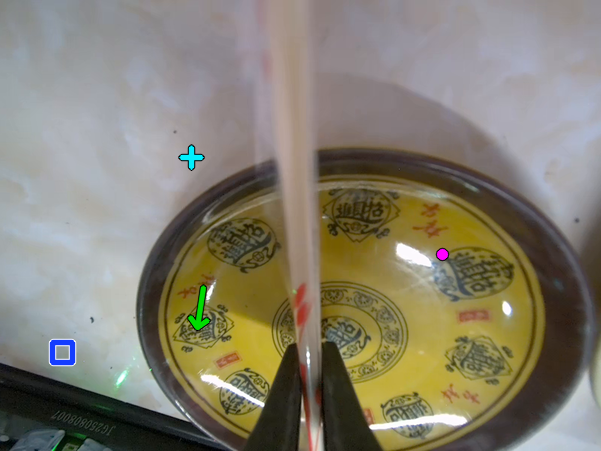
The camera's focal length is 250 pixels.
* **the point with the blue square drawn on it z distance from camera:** 14 cm
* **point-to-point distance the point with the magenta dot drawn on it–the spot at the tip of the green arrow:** 9 cm
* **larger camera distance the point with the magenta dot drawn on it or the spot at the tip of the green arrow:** The spot at the tip of the green arrow
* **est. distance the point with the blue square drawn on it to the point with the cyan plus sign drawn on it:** 13 cm
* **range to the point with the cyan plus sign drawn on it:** 8 cm
